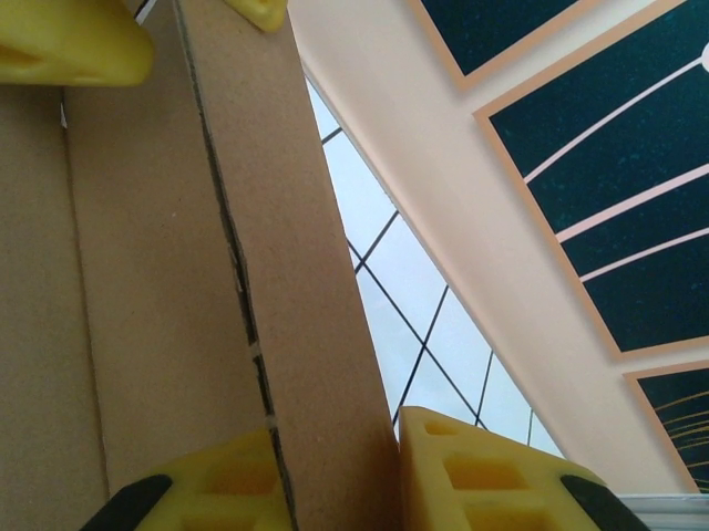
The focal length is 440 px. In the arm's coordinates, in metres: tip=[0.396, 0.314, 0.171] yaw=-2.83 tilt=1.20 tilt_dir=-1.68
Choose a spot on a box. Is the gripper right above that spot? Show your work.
Box: at (181, 306)
Going straight down, the gripper lands at: (363, 431)
Offset right in the picture ≈ -0.023 m
Offset up in the picture ≈ 0.041 m
Picture right, in the arm's axes = (cos(yaw), sin(yaw)) = (cos(-2.83), sin(-2.83)) = (-0.952, -0.307)
Picture up, in the arm's axes = (-sin(yaw), cos(yaw)) = (0.307, -0.952)
Move = offset right × picture right + offset up × picture up = -0.023 × (-0.952, -0.307) + 0.041 × (0.307, -0.952) = (0.034, -0.032) m
New position = tip + move = (0.396, 0.314) + (0.034, -0.032) = (0.430, 0.282) m
Length of the move = √(0.034² + (-0.032)²) = 0.047 m
Lined up (within 0.02 m)? 0.047 ≥ 0.02, so no
